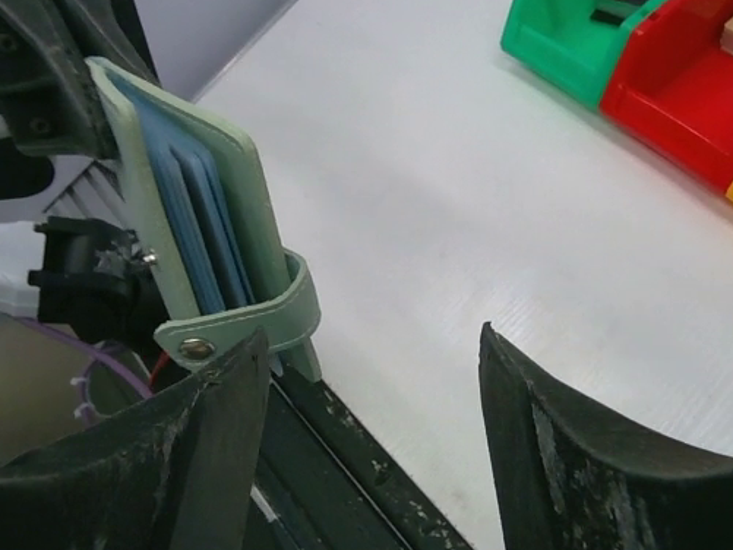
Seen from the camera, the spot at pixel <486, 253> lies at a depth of 19 in.
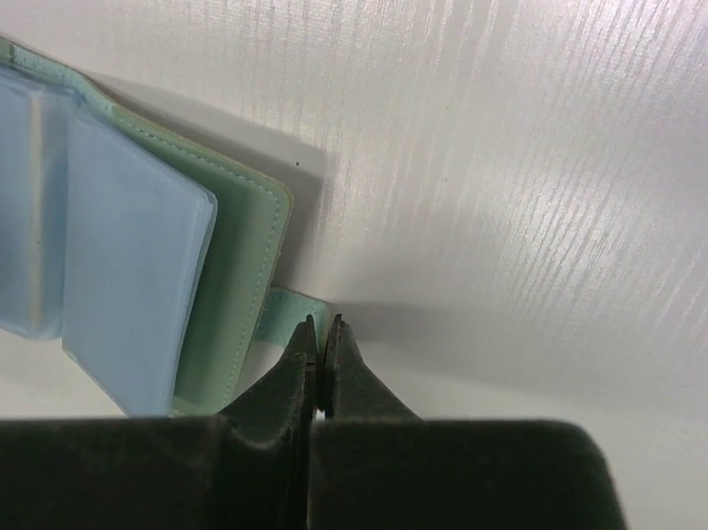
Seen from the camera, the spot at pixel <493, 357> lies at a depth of 6 in.
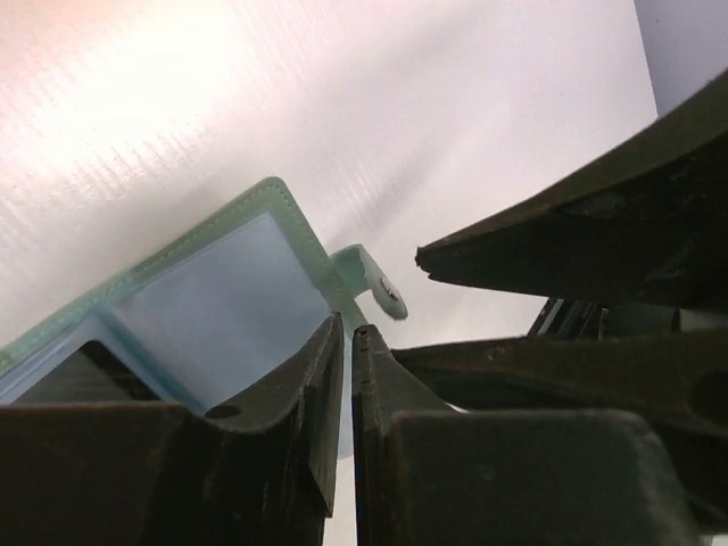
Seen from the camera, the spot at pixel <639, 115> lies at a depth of 18 in.
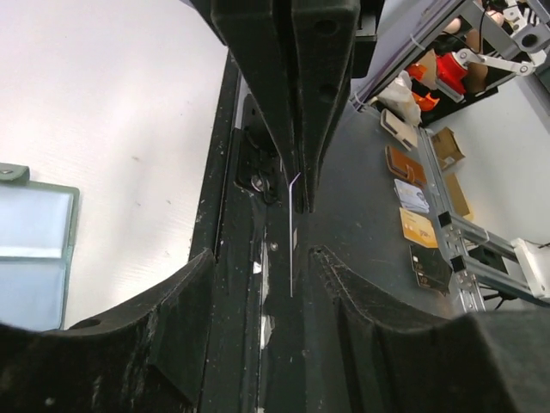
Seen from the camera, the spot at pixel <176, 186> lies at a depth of 17 in.
